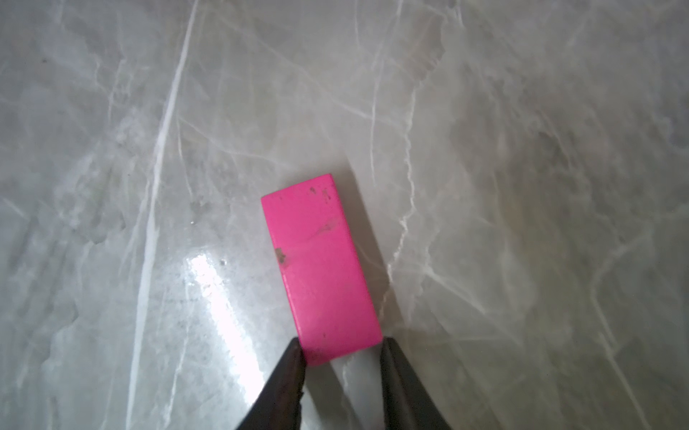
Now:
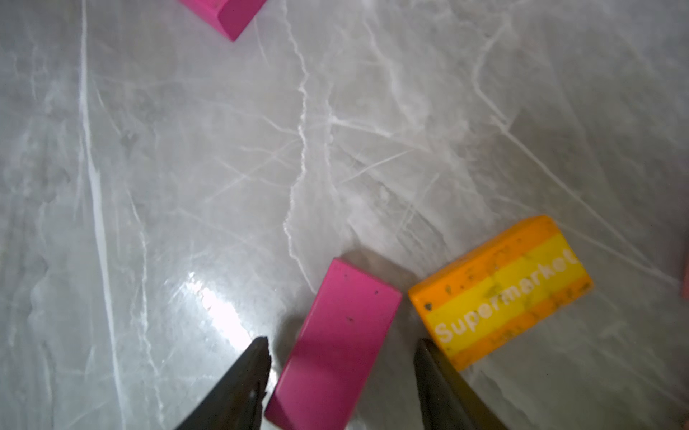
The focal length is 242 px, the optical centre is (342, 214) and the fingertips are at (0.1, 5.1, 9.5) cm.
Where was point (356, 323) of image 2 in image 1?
out of view
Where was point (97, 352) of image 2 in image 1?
[107, 429]
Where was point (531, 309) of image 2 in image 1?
out of view
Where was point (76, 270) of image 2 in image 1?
[107, 331]
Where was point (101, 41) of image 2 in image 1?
[198, 81]
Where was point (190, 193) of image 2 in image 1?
[251, 294]
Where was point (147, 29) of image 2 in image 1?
[252, 86]
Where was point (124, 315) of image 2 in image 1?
[147, 400]
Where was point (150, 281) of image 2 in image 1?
[184, 374]
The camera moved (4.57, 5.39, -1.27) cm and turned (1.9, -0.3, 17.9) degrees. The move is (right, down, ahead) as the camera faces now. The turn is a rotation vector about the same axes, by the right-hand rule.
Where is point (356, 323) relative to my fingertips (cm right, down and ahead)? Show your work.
Same point in image 1: out of view, so can't triangulate
Depth by eye ≈ 8.8 cm
Right of the camera ≈ 0.5 cm
Down from the camera ≈ 3.7 cm
Offset = (right, down, depth) − fingertips = (0.5, 3.7, 8.8) − (0.1, 5.1, 9.5) = (0.4, -1.4, -0.7) cm
Would the fingertips close on that exact spot? maybe
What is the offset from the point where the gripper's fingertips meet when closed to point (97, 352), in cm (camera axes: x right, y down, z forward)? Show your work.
Same point in image 1: (107, 429)
Lens distortion: small
With the camera's turn undone = (107, 429) rotated by (-1.9, 0.3, -17.9) degrees = (182, 507)
Shift in y = 507 − 352 = 155 px
Pixels from centre = 507 − 214 = 293 px
Depth = (focal length × move down − pixels from centre × move ahead) / shift = (242 × 5.39 − 293 × (-1.27)) / 155 = (1304.38 − (-372.11)) / 155 = 1676.49 / 155 = 10.8 cm
Right of the camera ≈ -11.0 cm
Down from the camera ≈ 5.8 cm
Offset = (right, down, depth) − fingertips = (-11.0, 5.8, 10.8) − (0.1, 5.1, 9.5) = (-11.1, 0.7, 1.3) cm
Would the fingertips close on that exact spot? no
